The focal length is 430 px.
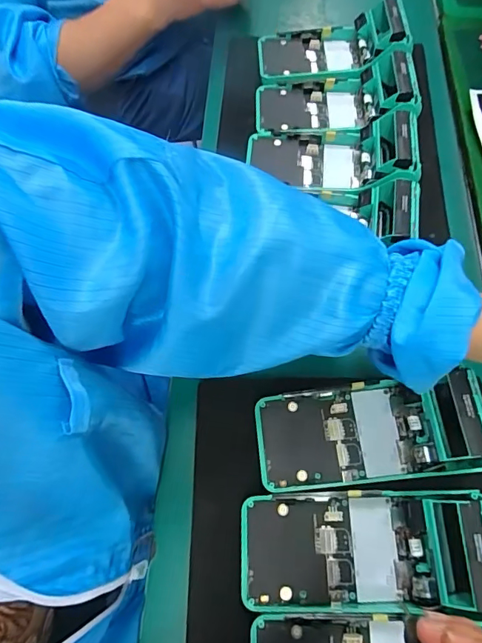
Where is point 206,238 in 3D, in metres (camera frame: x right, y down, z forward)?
(-0.019, -0.049, 0.249)

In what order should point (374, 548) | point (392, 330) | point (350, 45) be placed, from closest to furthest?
point (392, 330)
point (374, 548)
point (350, 45)

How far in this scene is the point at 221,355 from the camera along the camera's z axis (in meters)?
0.27

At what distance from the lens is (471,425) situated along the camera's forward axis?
0.30 metres

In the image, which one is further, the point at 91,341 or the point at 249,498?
the point at 249,498

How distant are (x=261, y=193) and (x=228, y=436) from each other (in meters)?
0.20

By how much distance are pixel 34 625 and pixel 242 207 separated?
0.796 ft

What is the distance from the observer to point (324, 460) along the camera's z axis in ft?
1.14

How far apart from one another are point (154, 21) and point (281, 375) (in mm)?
462

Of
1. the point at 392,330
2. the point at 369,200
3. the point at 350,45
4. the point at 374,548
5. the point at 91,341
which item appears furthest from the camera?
the point at 350,45

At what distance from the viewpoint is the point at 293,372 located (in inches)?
15.30

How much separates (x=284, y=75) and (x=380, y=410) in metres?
0.39

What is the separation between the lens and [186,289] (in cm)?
23.4

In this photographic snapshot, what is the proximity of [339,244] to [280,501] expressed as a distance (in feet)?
0.66

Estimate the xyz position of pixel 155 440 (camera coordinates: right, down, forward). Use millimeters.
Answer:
(-67, 94, 358)

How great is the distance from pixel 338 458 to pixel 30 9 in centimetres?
61.3

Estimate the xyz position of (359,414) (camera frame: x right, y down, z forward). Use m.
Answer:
(0.101, 0.077, 0.363)

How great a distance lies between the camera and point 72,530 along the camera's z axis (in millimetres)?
238

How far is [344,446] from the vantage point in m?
0.35

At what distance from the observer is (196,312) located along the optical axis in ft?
0.78

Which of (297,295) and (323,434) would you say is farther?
(323,434)

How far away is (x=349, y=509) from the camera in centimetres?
34.0

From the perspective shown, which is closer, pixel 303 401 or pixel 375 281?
pixel 375 281
